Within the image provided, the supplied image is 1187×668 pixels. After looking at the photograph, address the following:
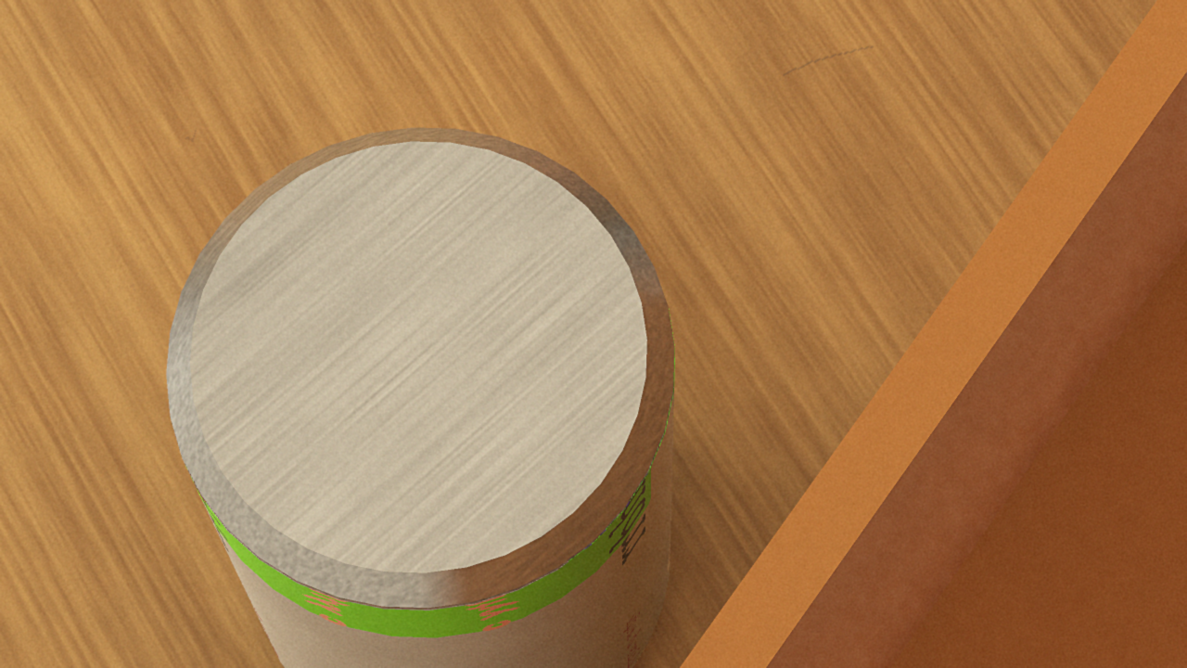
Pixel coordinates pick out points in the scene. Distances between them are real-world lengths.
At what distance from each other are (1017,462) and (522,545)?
0.118m

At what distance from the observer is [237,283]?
0.443 meters

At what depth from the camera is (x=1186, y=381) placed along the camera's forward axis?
548mm

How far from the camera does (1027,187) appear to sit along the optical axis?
0.381 meters

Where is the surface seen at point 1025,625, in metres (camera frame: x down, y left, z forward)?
(0.051, -0.076, 0.533)

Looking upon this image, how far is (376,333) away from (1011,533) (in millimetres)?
149

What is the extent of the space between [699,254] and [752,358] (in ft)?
0.073

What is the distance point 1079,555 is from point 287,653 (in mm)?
142

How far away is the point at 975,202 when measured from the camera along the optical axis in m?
0.564

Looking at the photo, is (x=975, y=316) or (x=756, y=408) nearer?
(x=975, y=316)

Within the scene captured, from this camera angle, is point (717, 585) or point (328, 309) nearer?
point (328, 309)

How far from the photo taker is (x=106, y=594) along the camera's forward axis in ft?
1.776

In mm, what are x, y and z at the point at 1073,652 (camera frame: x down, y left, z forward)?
(56, -84, 532)

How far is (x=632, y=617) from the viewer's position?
499mm

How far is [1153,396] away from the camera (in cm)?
54.7

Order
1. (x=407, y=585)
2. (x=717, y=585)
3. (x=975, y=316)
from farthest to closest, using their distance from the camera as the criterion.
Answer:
(x=717, y=585)
(x=407, y=585)
(x=975, y=316)

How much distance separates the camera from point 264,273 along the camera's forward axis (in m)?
0.443
